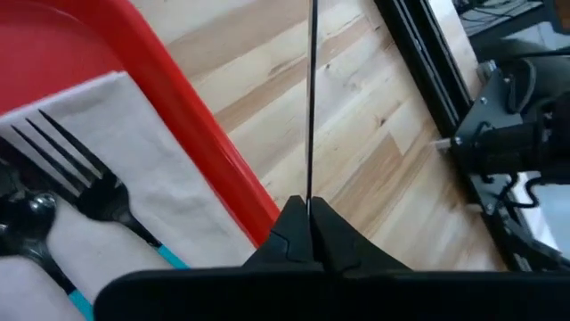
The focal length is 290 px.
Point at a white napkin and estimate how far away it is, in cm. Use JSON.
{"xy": [103, 110], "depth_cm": 16.6}
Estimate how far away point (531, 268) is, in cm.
42.7
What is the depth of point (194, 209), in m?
0.188
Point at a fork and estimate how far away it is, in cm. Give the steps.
Location: (100, 200)
Opposite edges: (82, 212), (113, 174)
Apparent size = sqrt((113 - 82)**2 + (212 - 174)**2) = 49 px
Actual size ~ 2.6 cm
Distance = focal length * actual size / apparent size = 290 * 2.6 / 49 = 15.4 cm
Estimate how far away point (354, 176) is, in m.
0.286
